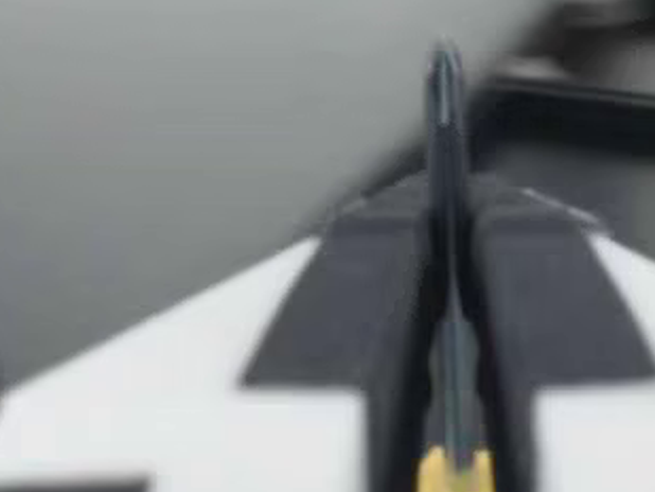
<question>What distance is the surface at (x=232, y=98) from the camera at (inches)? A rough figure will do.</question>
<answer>23 in</answer>
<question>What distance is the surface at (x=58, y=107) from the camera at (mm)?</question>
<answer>497 mm</answer>
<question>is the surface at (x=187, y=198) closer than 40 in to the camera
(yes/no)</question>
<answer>yes</answer>
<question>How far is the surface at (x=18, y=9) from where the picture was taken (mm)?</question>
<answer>471 mm</answer>
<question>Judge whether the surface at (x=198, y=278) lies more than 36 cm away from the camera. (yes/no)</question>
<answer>yes</answer>
